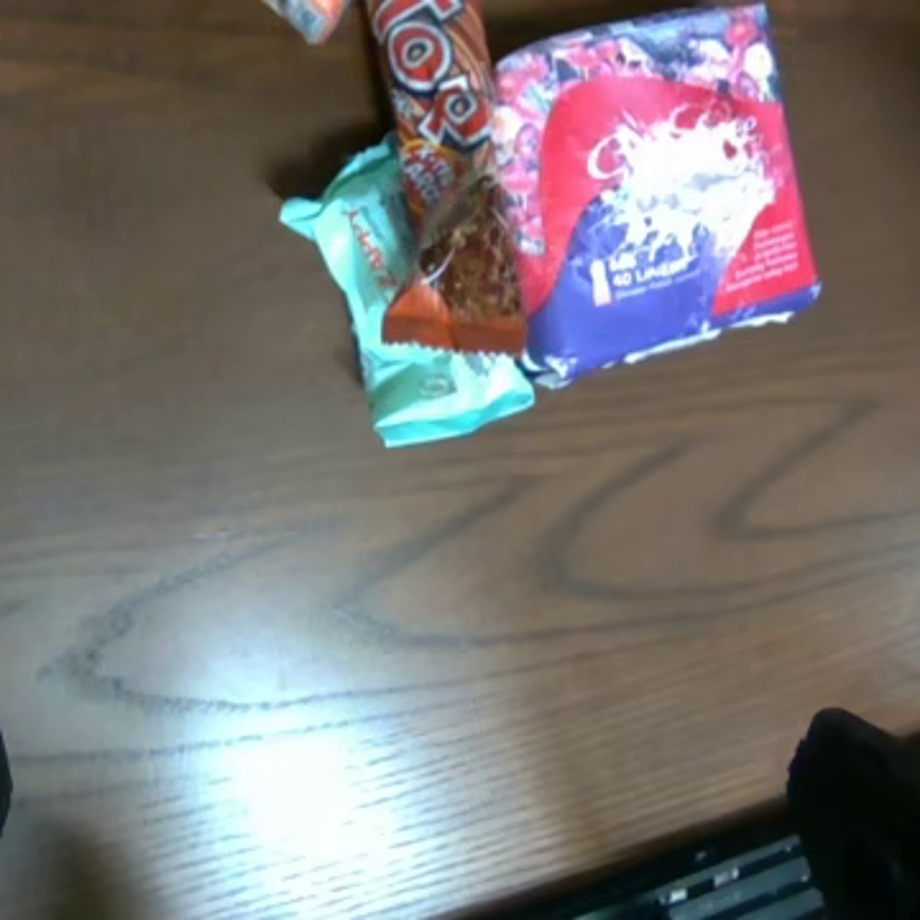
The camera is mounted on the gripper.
> Is the teal packet still farther away than 9 centimeters along the line the tool tip is pointing?
yep
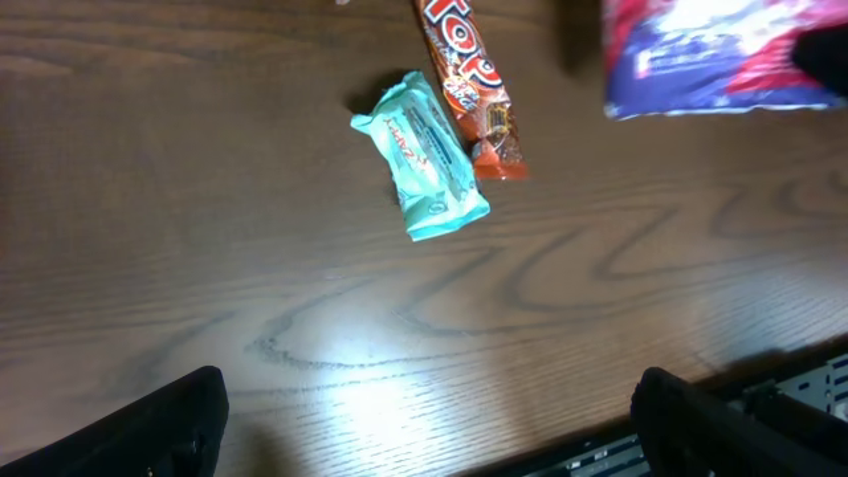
> Is the orange snack bar still farther away than 20 centimeters along the line the tool tip is pointing?
yep
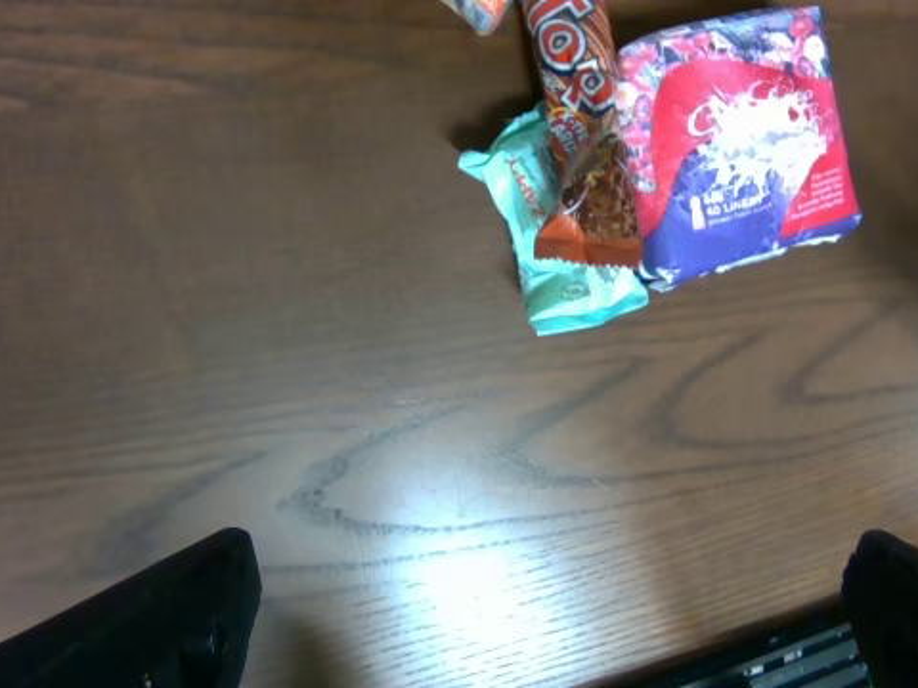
> Is the teal packet still farther away than 40 centimeters along the line the tool tip is pointing?
nope
